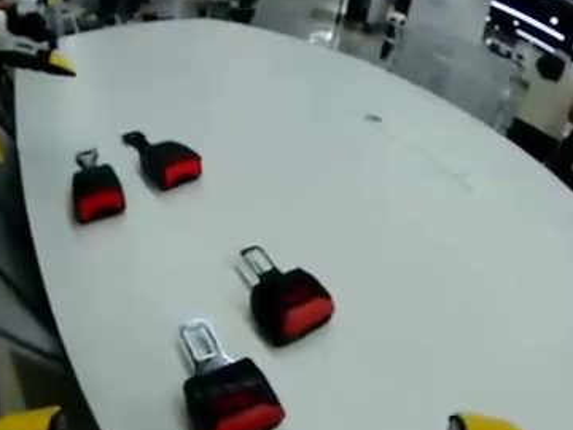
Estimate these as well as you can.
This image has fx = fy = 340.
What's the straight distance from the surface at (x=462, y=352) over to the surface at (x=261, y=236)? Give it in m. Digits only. 0.219
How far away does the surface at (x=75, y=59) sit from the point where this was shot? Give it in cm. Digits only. 82.3
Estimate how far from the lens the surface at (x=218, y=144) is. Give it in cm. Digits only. 44.7
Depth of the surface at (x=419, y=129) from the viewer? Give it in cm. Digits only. 68.8
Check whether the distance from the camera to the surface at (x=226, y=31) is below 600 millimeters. no
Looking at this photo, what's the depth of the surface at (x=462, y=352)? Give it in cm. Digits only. 25.9
